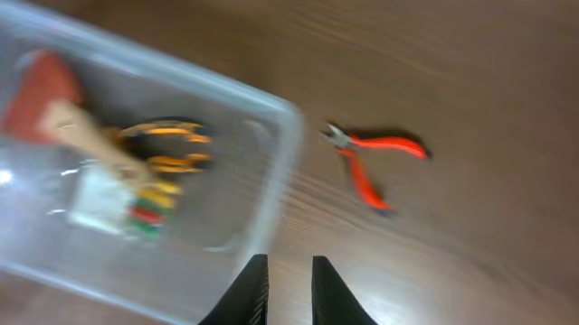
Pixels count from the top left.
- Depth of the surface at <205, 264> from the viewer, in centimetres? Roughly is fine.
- 32 centimetres.
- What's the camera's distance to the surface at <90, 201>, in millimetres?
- 275 millimetres.
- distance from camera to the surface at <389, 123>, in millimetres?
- 305 millimetres.
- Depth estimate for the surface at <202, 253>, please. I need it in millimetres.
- 316 millimetres.
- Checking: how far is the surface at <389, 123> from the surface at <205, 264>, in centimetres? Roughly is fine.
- 25 centimetres.
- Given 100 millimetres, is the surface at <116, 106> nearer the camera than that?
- No.
